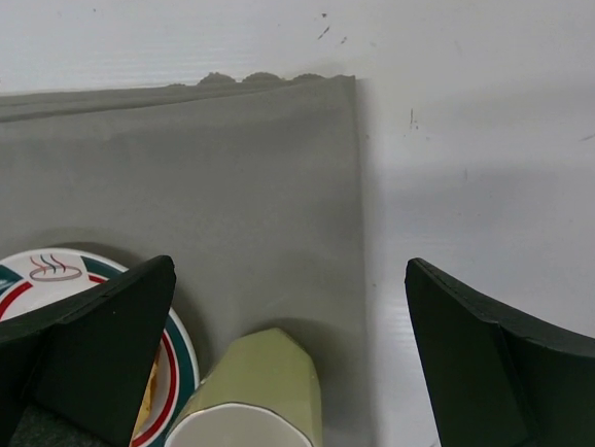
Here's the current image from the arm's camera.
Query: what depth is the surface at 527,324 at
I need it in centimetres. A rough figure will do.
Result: 8 centimeters.
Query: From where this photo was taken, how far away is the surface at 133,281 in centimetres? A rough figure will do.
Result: 12 centimeters.
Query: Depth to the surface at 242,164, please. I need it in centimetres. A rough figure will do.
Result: 29 centimeters.
